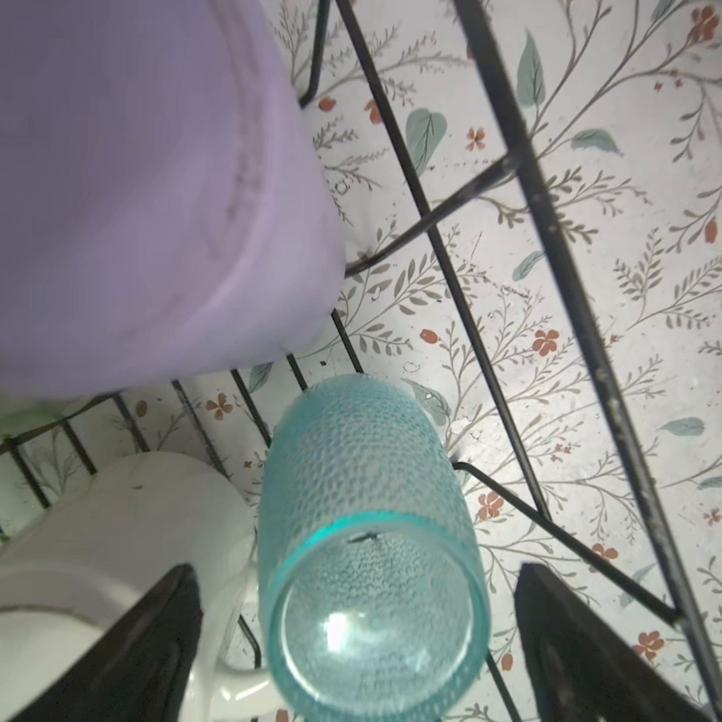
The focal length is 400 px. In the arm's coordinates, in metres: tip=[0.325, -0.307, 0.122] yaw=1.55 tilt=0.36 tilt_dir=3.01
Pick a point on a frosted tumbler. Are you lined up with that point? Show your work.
Frosted tumbler: at (375, 605)
Going straight down, the gripper lands at: (358, 569)
Gap right in the image ~ 0.004 m
Gap up in the image ~ -0.009 m
Image right, in the arm's axes = (cos(yaw), sin(yaw)) = (cos(1.55), sin(1.55)) = (0.021, 1.000)
Image up, in the arm's axes = (-sin(yaw), cos(yaw)) = (-1.000, 0.021)
Move = gap right * image right + gap up * image up = 0.004 * (0.021, 1.000) + (-0.009) * (-1.000, 0.021) = (0.009, 0.004) m
Goal = tip + move = (0.325, -0.307) + (0.009, 0.004) = (0.334, -0.303) m
Length of the move = sqrt(0.009**2 + 0.004**2) = 0.010 m
Lined up (within 0.02 m)? 0.010 < 0.02, so yes
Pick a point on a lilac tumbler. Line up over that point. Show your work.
Lilac tumbler: at (82, 229)
Going straight down, the gripper lands at: (358, 569)
Gap right in the image ~ -0.034 m
Gap up in the image ~ 0.070 m
Image right, in the arm's axes = (cos(yaw), sin(yaw)) = (cos(1.55), sin(1.55)) = (0.021, 1.000)
Image up, in the arm's axes = (-sin(yaw), cos(yaw)) = (-1.000, 0.021)
Move = gap right * image right + gap up * image up = -0.034 * (0.021, 1.000) + 0.070 * (-1.000, 0.021) = (-0.071, -0.033) m
Goal = tip + move = (0.325, -0.307) + (-0.071, -0.033) = (0.254, -0.340) m
Length of the move = sqrt((-0.071)**2 + (-0.033)**2) = 0.078 m
Lined up already (within 0.02 m)? 0.078 >= 0.02, so no
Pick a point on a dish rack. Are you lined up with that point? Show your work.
Dish rack: at (500, 96)
Going straight down, the gripper lands at: (358, 569)
Gap right in the image ~ 0.030 m
Gap up in the image ~ 0.103 m
Image right, in the arm's axes = (cos(yaw), sin(yaw)) = (cos(1.55), sin(1.55)) = (0.021, 1.000)
Image up, in the arm's axes = (-sin(yaw), cos(yaw)) = (-1.000, 0.021)
Move = gap right * image right + gap up * image up = 0.030 * (0.021, 1.000) + 0.103 * (-1.000, 0.021) = (-0.102, 0.032) m
Goal = tip + move = (0.325, -0.307) + (-0.102, 0.032) = (0.223, -0.275) m
Length of the move = sqrt((-0.102)**2 + 0.032**2) = 0.107 m
Lined up (within 0.02 m)? 0.107 >= 0.02, so no
